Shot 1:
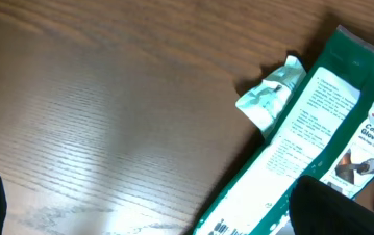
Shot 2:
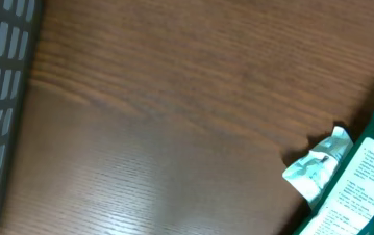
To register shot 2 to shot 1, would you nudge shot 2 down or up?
up
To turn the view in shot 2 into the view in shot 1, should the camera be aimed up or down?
down
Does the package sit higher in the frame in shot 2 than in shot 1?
no
